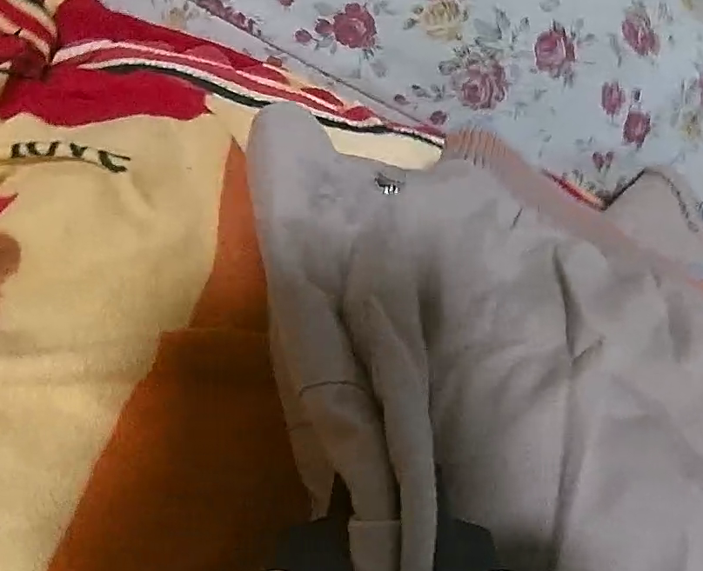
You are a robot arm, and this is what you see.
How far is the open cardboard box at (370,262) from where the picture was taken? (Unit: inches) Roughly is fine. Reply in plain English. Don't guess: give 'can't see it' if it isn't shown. can't see it
Find the depth of the beige garment at (588,382). (Unit: inches) Roughly is fine. Reply in plain English. Don't guess: give 'can't see it' if it isn't shown. The camera is 5 inches from the beige garment at (588,382).
